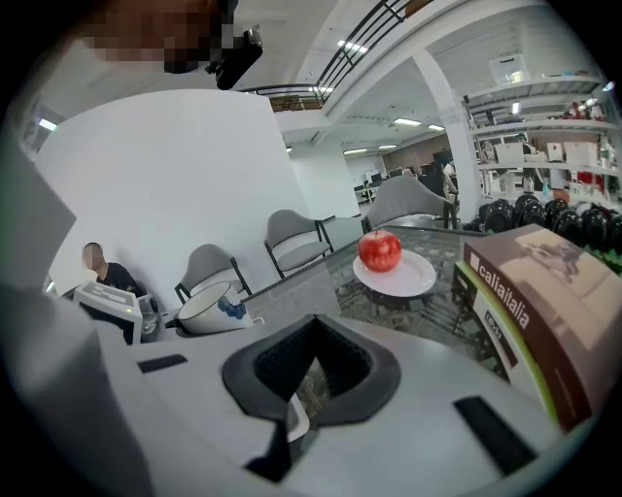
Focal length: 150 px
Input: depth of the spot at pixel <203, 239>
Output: 1.14 m
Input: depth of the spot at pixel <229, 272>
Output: 1.26 m
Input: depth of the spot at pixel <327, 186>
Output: 4.41 m
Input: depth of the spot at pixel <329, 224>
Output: 4.10 m
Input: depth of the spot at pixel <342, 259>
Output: 0.39 m
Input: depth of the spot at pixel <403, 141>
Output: 4.63 m
